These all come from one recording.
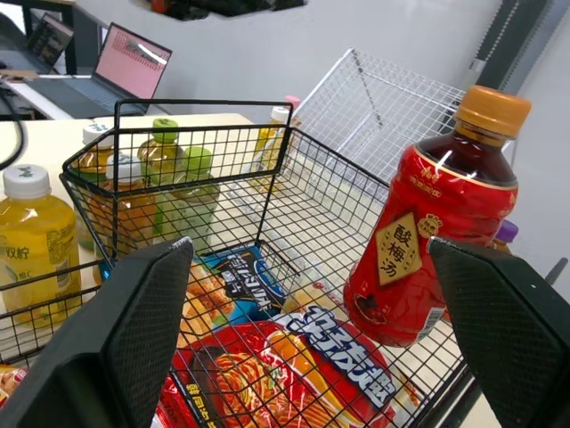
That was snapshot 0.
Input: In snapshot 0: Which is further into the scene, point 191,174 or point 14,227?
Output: point 191,174
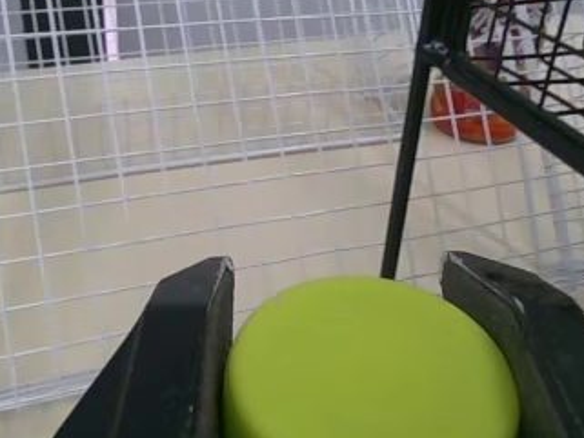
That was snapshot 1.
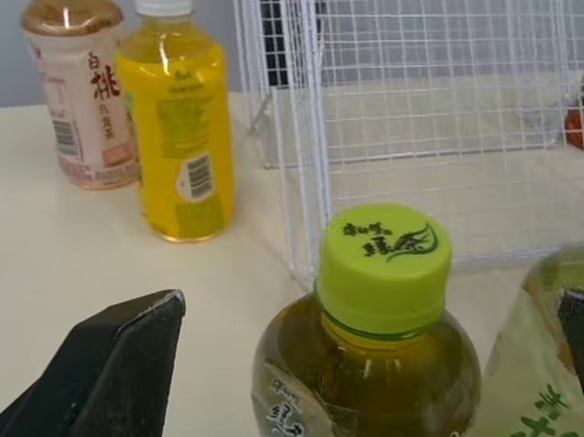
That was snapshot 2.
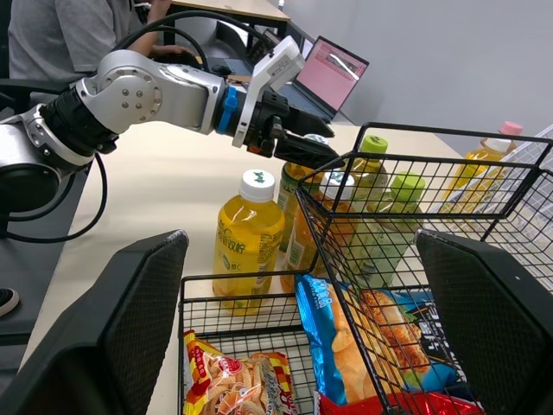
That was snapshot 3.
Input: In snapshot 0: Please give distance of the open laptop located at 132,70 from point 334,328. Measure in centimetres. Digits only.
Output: 117.1
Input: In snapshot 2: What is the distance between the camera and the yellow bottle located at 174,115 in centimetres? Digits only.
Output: 31.2
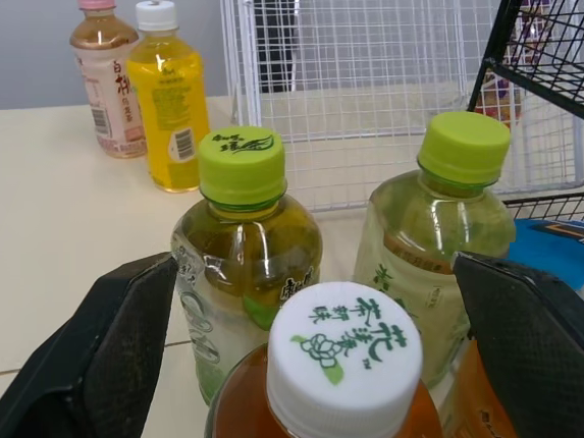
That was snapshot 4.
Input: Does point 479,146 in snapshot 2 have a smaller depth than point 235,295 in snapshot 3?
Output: No
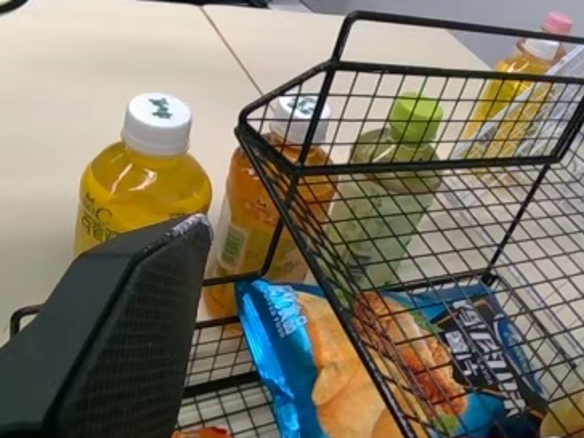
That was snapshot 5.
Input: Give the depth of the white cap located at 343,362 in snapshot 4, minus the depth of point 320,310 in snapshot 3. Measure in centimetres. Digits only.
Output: -21.8
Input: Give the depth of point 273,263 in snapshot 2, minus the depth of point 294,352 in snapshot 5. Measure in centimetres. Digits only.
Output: 5.2
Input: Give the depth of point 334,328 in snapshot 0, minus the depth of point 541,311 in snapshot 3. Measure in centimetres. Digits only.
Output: 26.3
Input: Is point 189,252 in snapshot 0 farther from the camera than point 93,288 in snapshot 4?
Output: Yes
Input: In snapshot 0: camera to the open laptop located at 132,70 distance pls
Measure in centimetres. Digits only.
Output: 115.8
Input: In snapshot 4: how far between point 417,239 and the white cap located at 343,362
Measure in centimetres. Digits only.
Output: 10.0
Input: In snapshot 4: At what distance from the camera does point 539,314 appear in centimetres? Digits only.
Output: 6.8
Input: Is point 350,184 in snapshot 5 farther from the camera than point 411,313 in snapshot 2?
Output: Yes
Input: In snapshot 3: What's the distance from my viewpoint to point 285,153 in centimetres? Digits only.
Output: 35.2
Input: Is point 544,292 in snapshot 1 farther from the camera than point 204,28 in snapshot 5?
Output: No
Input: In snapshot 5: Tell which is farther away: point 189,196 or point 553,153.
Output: point 553,153
